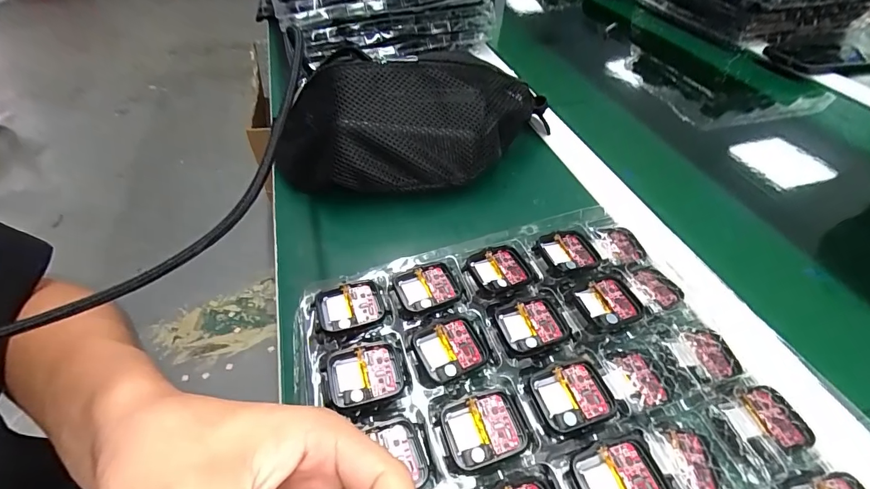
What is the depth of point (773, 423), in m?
0.229
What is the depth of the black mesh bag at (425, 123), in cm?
38.7
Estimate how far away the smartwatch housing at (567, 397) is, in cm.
23.6
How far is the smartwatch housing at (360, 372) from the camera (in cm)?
24.5
